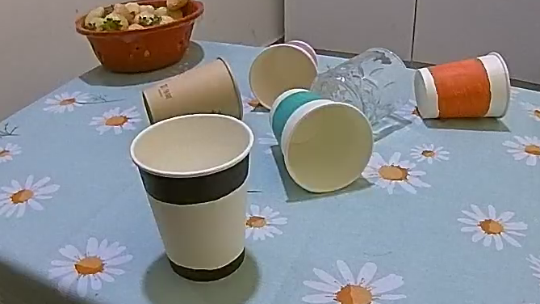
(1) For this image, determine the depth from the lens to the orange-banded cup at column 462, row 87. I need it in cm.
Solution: 49cm from the camera.
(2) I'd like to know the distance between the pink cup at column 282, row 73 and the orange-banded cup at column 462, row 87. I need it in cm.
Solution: About 19cm.
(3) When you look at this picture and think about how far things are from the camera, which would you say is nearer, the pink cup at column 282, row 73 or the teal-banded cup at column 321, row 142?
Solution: The teal-banded cup, I think.
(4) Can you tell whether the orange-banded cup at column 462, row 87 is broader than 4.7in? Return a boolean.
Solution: False
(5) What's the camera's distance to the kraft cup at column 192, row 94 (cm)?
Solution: Somewhere near 47cm.
